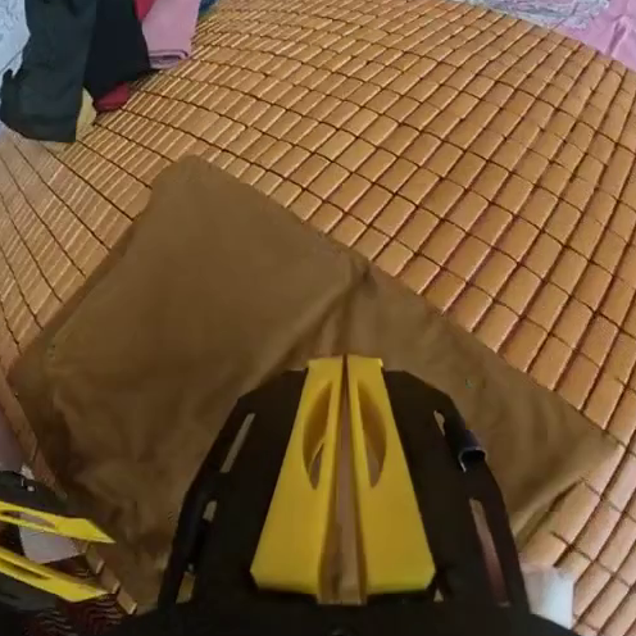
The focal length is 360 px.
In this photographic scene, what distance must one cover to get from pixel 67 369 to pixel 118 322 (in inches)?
2.97

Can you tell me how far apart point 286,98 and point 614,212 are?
1.147 feet

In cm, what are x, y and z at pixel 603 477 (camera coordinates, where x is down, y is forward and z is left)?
(10.2, 17.7, -19.1)

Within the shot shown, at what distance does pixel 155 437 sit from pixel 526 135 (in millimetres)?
423

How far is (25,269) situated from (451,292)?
1.629 feet

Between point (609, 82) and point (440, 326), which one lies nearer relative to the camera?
point (440, 326)

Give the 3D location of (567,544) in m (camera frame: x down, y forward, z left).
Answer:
(0.144, 0.168, -0.163)

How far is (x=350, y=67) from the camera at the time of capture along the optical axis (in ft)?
1.20

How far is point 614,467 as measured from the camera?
17.7 centimetres

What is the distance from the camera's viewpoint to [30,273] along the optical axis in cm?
37.3

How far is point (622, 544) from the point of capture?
0.15 meters

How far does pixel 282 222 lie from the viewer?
29.9 cm

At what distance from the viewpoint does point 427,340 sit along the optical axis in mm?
239

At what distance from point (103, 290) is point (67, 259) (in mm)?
92

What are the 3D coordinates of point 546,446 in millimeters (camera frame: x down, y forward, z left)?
(80, 192, -148)

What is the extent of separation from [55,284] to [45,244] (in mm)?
81

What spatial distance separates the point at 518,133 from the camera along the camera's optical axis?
28.8cm

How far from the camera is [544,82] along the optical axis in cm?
30.5

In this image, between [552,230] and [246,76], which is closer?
[552,230]

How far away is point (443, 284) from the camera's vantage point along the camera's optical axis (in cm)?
25.4

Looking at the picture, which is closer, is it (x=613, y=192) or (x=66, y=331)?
(x=613, y=192)
